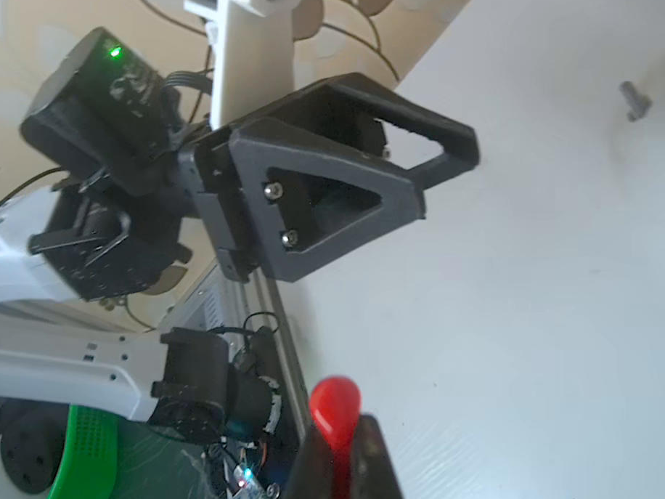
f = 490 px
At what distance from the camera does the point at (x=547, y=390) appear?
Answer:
38.1 cm
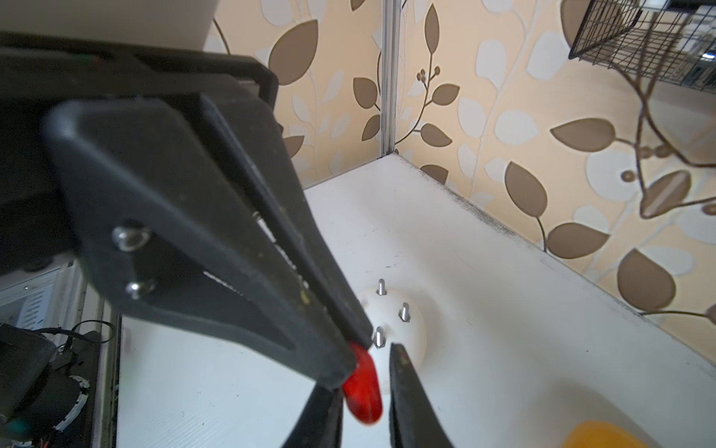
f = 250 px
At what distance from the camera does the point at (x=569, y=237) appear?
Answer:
46.0 cm
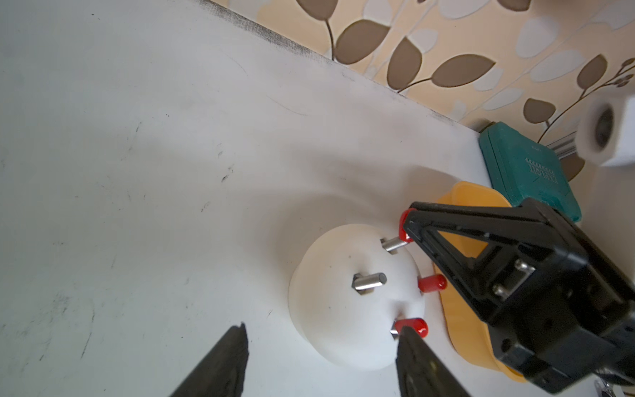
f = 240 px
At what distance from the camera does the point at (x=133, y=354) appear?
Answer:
19.0 cm
